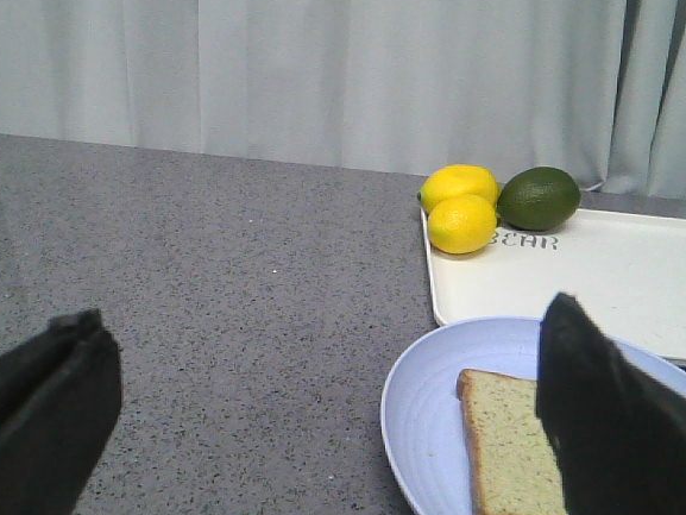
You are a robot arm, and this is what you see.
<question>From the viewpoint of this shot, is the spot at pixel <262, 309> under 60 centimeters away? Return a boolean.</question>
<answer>True</answer>
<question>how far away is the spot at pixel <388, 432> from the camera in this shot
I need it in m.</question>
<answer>0.331 meters</answer>
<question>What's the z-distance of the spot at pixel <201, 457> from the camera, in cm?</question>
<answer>34.3 centimeters</answer>
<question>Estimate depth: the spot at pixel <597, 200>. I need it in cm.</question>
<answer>74.4 centimeters</answer>
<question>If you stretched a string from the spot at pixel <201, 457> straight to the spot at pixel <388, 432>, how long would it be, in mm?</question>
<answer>109 millimeters</answer>
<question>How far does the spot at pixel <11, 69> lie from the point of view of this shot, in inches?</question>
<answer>28.5 inches</answer>
